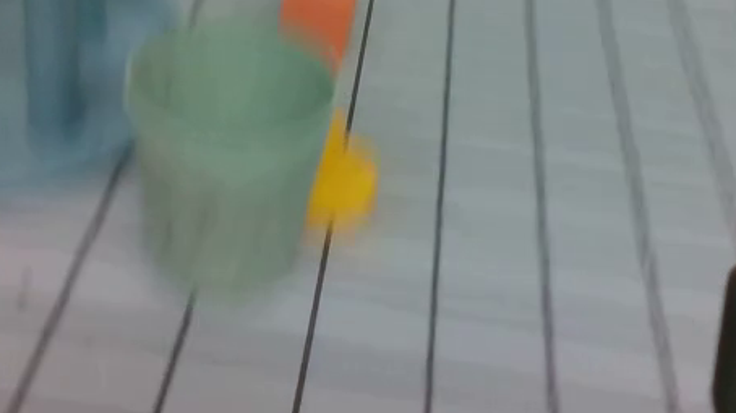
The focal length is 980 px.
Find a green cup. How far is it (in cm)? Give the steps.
Pixel: (229, 99)
Endpoints: (138, 141), (314, 170)
Span in pixels = √((314 - 138)² + (170 - 141)²) = 178 px
Real span ≈ 6.9 cm
Distance from the camera = focal length × real span / span in pixels = 980 × 6.9 / 178 = 38.0 cm
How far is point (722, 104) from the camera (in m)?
0.57
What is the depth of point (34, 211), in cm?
41.2
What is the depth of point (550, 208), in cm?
47.3
